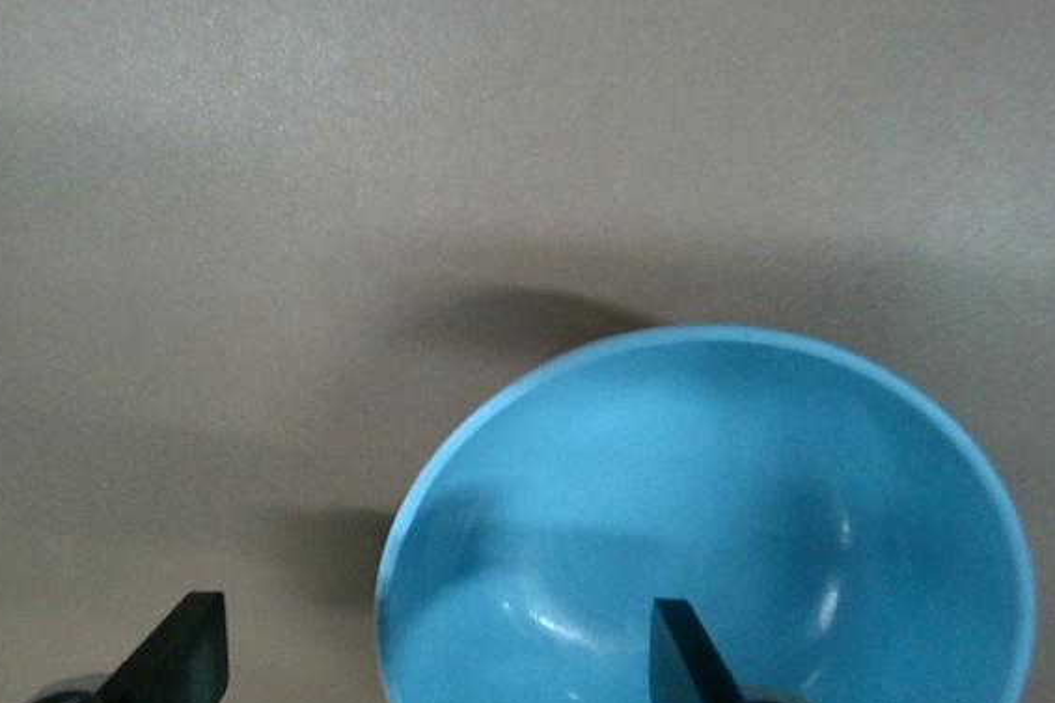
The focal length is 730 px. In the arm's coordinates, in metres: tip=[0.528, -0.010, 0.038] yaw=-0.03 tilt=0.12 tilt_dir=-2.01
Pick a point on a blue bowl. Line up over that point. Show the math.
Blue bowl: at (746, 472)
Where the gripper would land: (447, 594)
Error right in the picture: about 0.079 m
Error up in the picture: about 0.025 m
Picture right, in the arm's axes = (cos(yaw), sin(yaw)) = (cos(-0.03), sin(-0.03)) = (1.000, -0.030)
Picture up, in the arm's axes = (-sin(yaw), cos(yaw)) = (0.030, 1.000)
Move = error right * picture right + error up * picture up = 0.079 * (1.000, -0.030) + 0.025 * (0.030, 1.000) = (0.080, 0.023) m
New position = tip + move = (0.528, -0.010) + (0.080, 0.023) = (0.608, 0.013) m
Length of the move = sqrt(0.080^2 + 0.023^2) = 0.083 m
Lined up before the move (within 0.02 m)? 0.083 >= 0.02, so no
